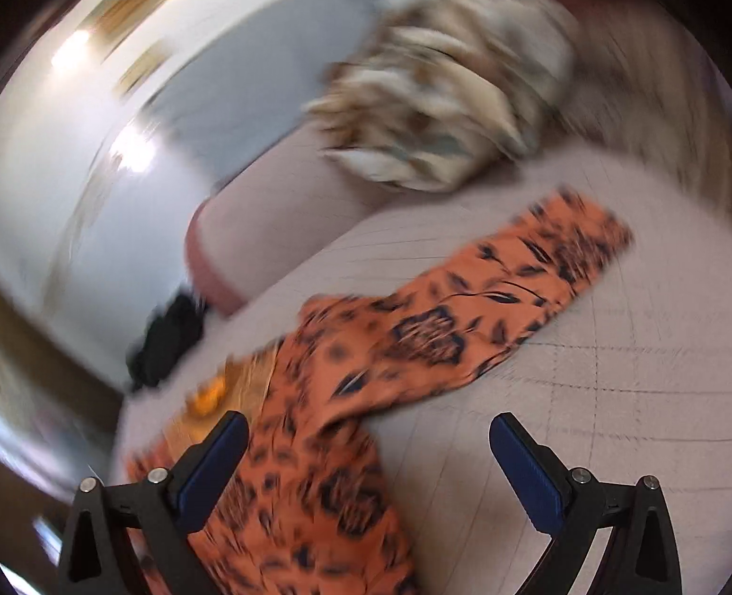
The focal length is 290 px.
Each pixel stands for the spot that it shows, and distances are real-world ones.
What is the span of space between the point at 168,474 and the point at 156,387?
0.73 metres

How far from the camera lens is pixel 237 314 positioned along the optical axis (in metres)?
0.56

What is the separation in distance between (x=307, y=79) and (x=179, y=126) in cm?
32.3

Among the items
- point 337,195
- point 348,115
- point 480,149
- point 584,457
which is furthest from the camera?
point 337,195

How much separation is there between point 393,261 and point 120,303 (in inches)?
40.48

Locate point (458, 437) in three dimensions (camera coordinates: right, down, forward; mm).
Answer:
(69, 102, 186)

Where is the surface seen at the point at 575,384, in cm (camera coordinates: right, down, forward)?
(15.2, 5.9, 16.0)

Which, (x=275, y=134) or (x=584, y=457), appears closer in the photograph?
(x=584, y=457)

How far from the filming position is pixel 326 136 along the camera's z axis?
17.64 inches

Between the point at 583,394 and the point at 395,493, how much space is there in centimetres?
15.7

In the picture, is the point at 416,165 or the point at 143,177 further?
the point at 143,177

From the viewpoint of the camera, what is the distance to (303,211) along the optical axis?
0.51 m

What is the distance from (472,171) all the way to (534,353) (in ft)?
0.91

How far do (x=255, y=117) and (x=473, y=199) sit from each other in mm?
501

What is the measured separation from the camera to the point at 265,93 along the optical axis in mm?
491

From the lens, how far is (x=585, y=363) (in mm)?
163

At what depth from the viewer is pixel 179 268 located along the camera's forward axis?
792 millimetres

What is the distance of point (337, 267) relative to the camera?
419 millimetres

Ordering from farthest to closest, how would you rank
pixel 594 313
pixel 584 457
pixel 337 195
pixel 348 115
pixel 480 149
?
1. pixel 337 195
2. pixel 348 115
3. pixel 480 149
4. pixel 594 313
5. pixel 584 457

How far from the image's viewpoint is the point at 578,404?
0.15 metres

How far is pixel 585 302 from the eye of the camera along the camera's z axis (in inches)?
7.12

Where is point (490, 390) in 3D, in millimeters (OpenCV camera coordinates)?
(96, 69, 197)

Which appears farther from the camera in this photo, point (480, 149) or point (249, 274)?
point (249, 274)
